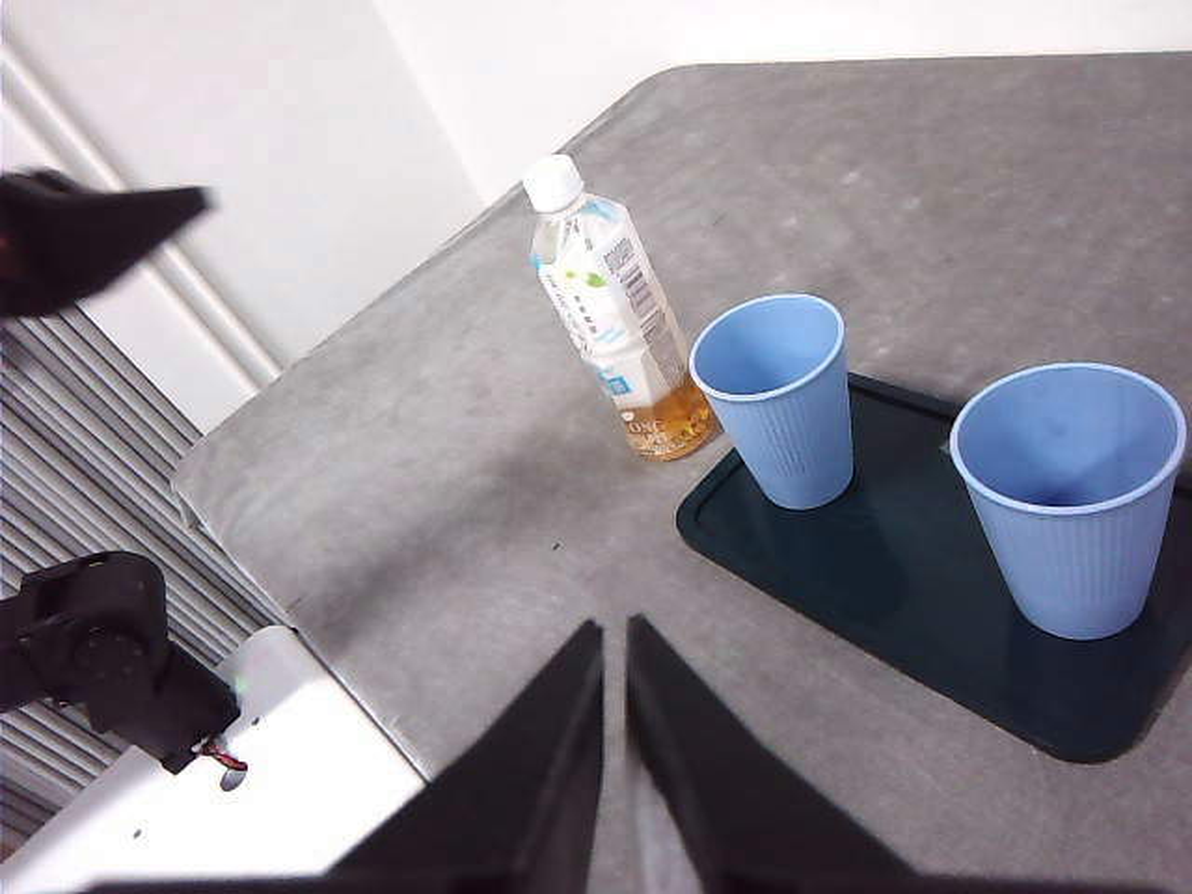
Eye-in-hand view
Range to the pale bottle at (615, 308)? Use a full sentence.
The picture puts the pale bottle at (615, 308) at a depth of 49.2 cm.

In the real world which is larger: the cups at (777, 392) or the pale bottle at (615, 308)? Use a full sentence.
Between the cups at (777, 392) and the pale bottle at (615, 308), the physically larger object is the pale bottle.

Width across the cups at (777, 392), please. Use a full sentence.
A gripper closing on the cups at (777, 392) needs an opening of about 7.5 cm.

